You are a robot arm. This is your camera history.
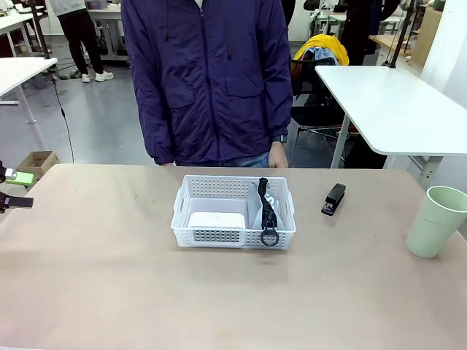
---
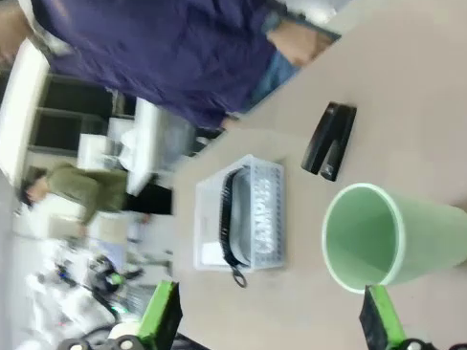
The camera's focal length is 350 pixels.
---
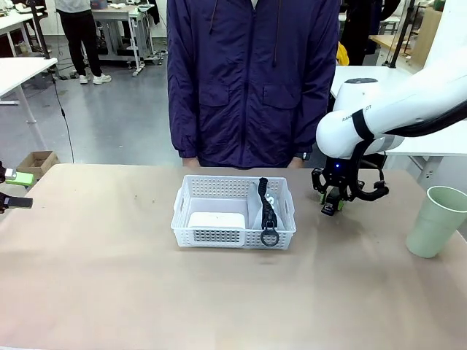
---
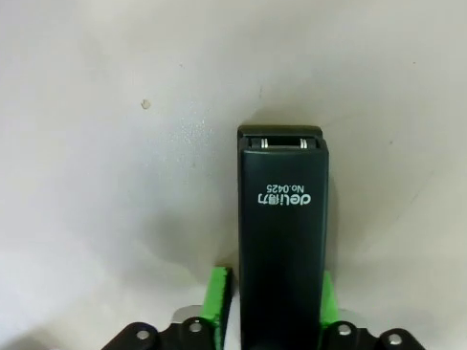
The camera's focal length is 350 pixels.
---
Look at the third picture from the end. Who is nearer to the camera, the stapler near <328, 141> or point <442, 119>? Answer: point <442, 119>
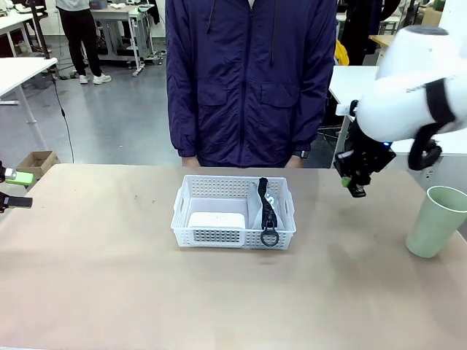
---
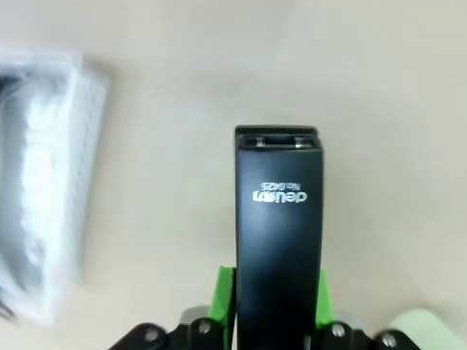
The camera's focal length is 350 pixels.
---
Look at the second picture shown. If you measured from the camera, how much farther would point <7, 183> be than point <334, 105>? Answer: 147.8 in
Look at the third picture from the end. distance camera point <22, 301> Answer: 7.1 in
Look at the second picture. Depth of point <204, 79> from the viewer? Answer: 29.5 in
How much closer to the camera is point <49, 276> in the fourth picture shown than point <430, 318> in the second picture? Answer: 6.4 in
